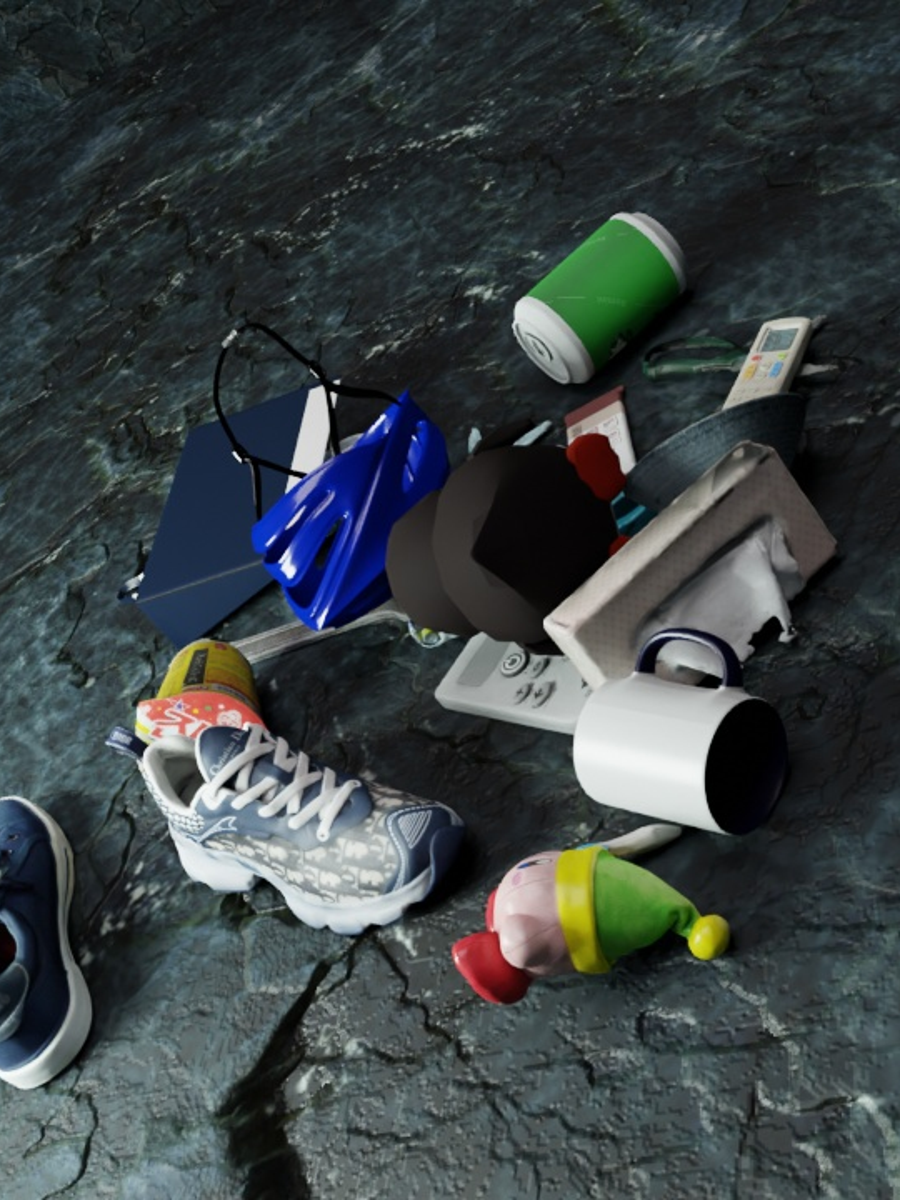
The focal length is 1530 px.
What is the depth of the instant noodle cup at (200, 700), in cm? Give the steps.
Edge pixels: (133, 724), (264, 723)
Real size ≈ 10.1 cm
Size in the image = √((264 - 133)² + (724 - 723)²) = 131 px
Distance from the camera = focal length × real size / size in the image = 1530 × 10.1 / 131 = 118.0 cm
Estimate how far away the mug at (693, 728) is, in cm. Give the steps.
Edge pixels: (572, 733), (786, 733)
Real size ≈ 12.4 cm
Size in the image = 786 - 572 = 214 px
Distance from the camera = focal length × real size / size in the image = 1530 × 12.4 / 214 = 88.7 cm
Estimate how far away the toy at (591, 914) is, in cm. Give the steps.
Edge pixels: (461, 977), (726, 921)
Real size ≈ 15.1 cm
Size in the image = √((726 - 461)² + (977 - 921)²) = 271 px
Distance from the camera = focal length × real size / size in the image = 1530 × 15.1 / 271 = 85.3 cm
